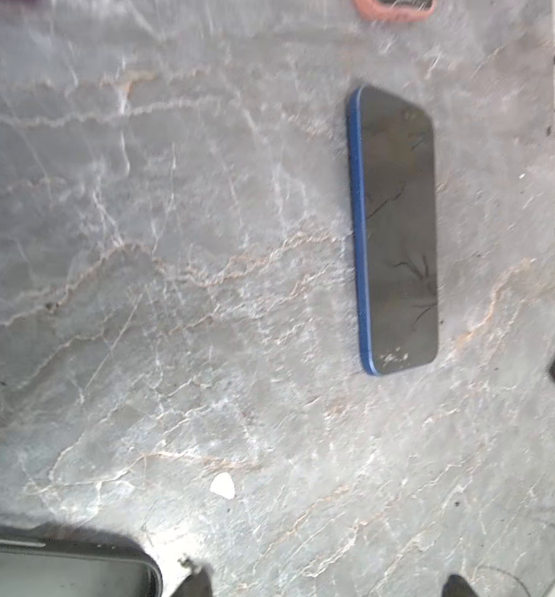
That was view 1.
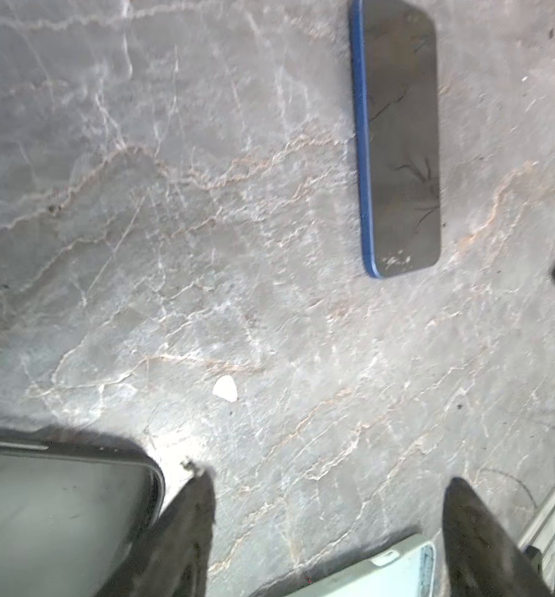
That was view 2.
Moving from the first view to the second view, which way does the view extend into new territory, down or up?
down
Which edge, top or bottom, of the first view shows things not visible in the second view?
top
